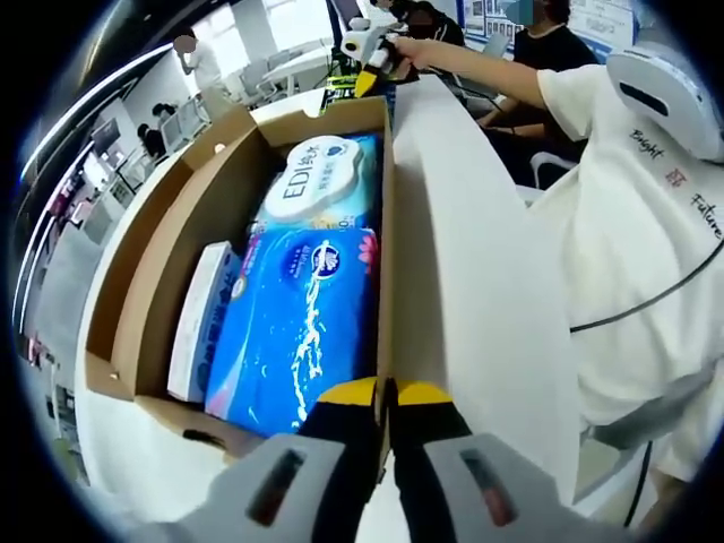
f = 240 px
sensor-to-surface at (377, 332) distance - 125 mm
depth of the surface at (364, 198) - 167 mm
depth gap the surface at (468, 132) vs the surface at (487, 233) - 95 mm
